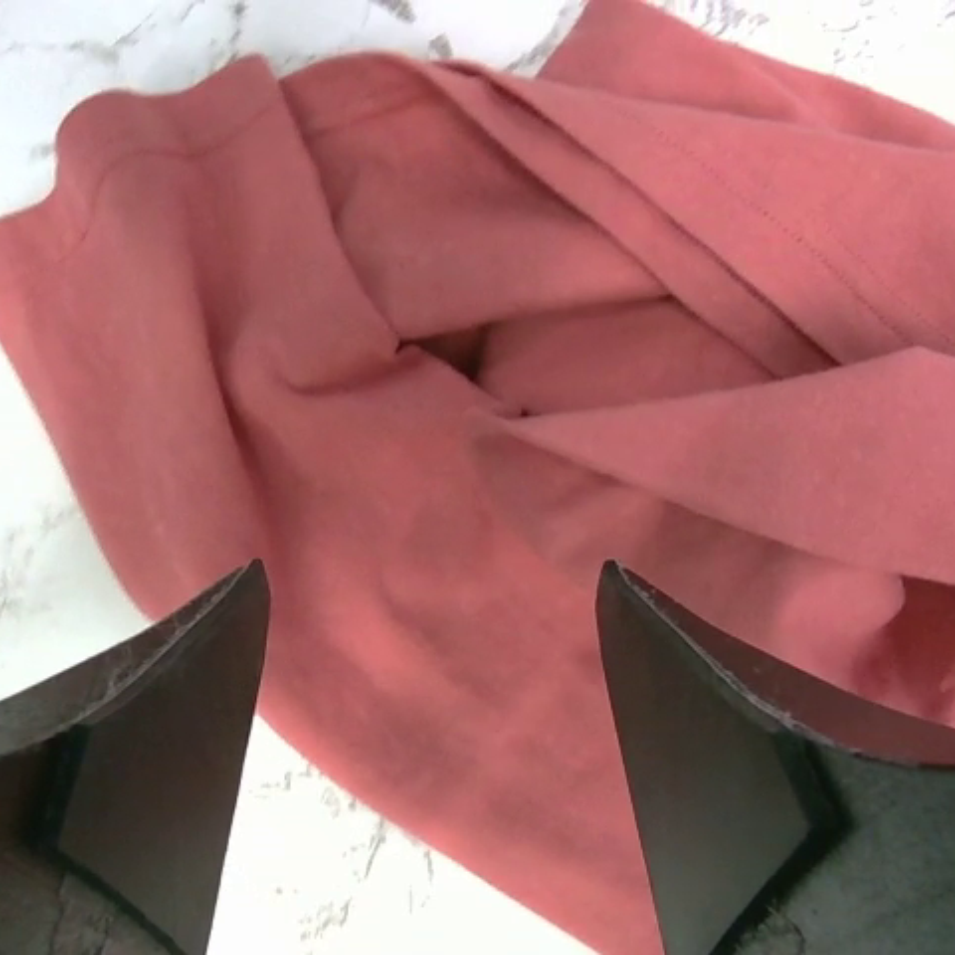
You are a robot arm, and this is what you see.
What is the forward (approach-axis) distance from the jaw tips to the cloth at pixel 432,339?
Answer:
Something like 83mm.
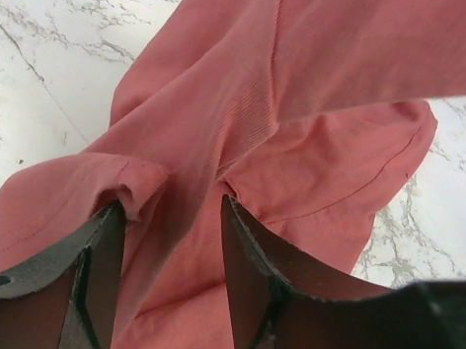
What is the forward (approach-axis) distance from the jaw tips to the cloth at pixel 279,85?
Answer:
Something like 20mm.
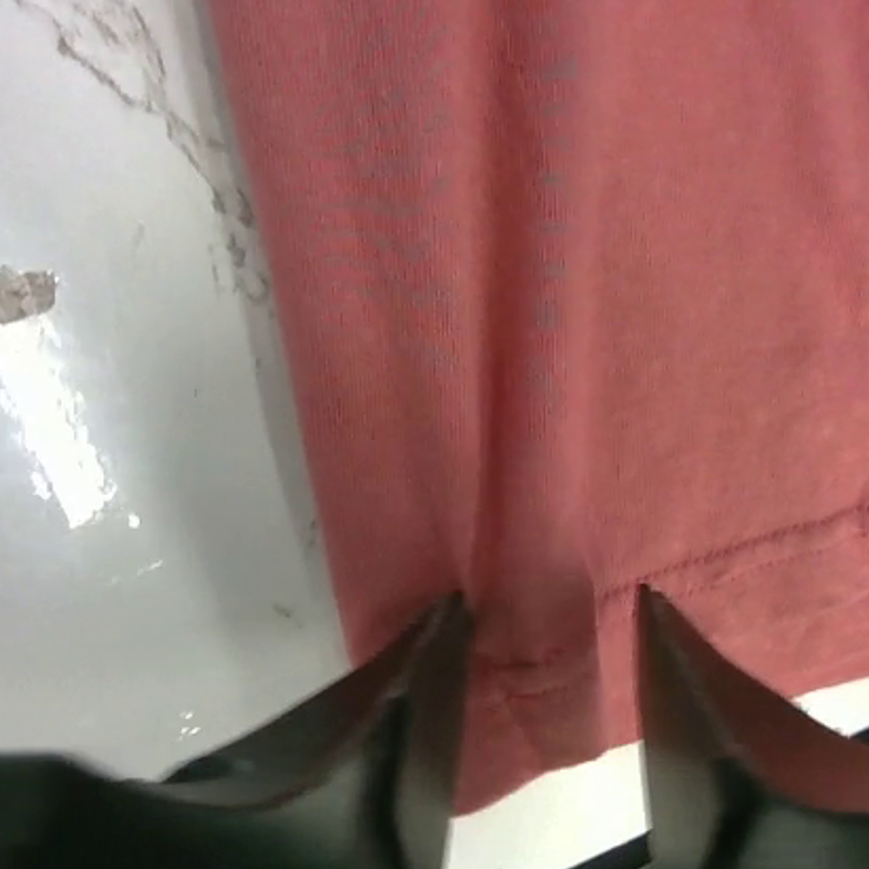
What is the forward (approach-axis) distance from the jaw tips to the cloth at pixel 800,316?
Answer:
Something like 49mm.
